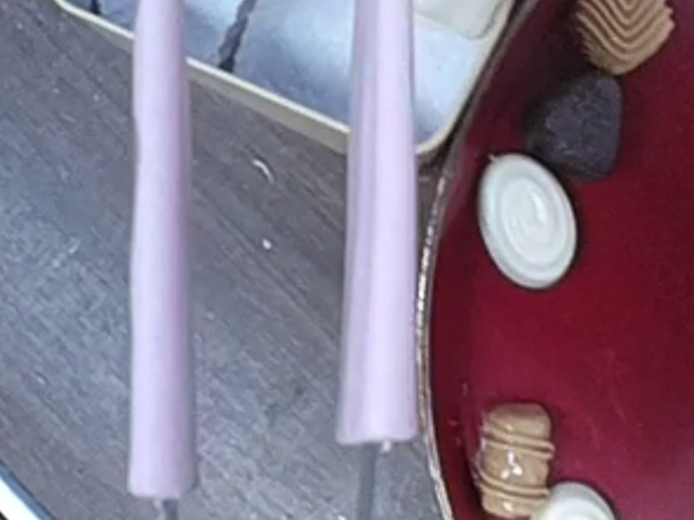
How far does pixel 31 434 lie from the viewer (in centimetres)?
24.9

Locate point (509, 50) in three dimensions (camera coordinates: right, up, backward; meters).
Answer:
(0.045, 0.056, -0.211)

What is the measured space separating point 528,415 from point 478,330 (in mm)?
29

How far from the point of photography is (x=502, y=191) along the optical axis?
8.68 inches

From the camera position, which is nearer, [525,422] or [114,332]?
[525,422]

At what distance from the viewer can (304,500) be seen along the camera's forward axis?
0.243 m

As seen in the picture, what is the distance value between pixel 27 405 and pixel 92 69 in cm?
11.4

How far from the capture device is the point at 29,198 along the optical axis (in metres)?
0.248

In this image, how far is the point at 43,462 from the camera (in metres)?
0.249

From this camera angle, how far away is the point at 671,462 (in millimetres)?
231

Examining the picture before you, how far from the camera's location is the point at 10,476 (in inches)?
9.91

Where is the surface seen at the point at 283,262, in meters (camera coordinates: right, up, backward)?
(-0.019, -0.001, -0.242)

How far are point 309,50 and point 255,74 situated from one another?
0.018 meters

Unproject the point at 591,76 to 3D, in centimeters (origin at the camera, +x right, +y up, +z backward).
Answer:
(7.1, 5.1, -21.7)

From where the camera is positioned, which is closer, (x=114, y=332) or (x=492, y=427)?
(x=492, y=427)

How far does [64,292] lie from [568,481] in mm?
170

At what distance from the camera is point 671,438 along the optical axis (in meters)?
0.231

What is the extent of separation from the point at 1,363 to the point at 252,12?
0.467ft

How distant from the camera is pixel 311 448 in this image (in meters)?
0.242
